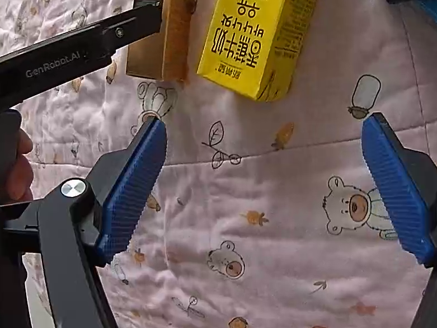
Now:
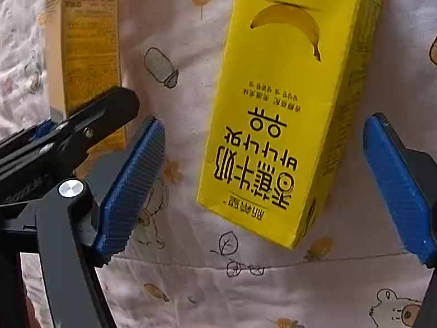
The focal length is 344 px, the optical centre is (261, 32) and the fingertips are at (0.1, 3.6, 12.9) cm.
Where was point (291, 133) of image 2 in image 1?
[261, 13]
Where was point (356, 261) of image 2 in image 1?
[312, 148]
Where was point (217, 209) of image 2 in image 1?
[210, 76]
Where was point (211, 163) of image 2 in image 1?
[210, 41]
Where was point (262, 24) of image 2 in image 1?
out of view
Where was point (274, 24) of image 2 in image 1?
out of view
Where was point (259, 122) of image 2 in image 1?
[243, 9]
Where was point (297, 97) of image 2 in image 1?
out of view
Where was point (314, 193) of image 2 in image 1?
[274, 63]
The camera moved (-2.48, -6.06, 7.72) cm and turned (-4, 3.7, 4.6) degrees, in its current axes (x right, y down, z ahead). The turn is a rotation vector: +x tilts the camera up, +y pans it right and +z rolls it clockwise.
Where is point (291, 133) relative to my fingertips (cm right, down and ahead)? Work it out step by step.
Same point in image 1: (261, 13)
Lens distortion: small
Corrected for the turn = (261, 13) rotated by (4, -3.7, -4.6) degrees = (236, -10)
Shift in y = -10 - 133 = -143 px
Pixels from centre = -10 - 32 = -42 px
Depth = (focal length * move down - pixels from centre * move ahead) / shift = (344 * (-6.06) - (-42) * 7.72) / (-143) = (-2084.64 - (-324.24)) / (-143) = -1760.4 / (-143) = 12.3 cm
Right of the camera = (x - centre x) * depth / focal length = (291 - 261) * 12.3 / 344 = 1.1 cm
Down from the camera = (y - centre y) * depth / focal length = (133 - 32) * 12.3 / 344 = 3.6 cm
Offset = (right, down, depth) - fingertips = (1.1, 3.6, 12.3) - (0.1, 3.6, 12.9) = (1.0, 0.0, -0.6) cm
Between the fingers? yes
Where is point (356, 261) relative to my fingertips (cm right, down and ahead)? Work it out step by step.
Same point in image 1: (312, 148)
Lens distortion: too large to triangulate
Depth by eye: about 14.3 cm
Right of the camera: about 4.9 cm
Down from the camera: about 11.8 cm
Offset = (right, down, depth) - fingertips = (4.9, 11.8, 14.3) - (0.1, 3.6, 12.9) = (4.8, 8.2, 1.4) cm
Between the fingers? no
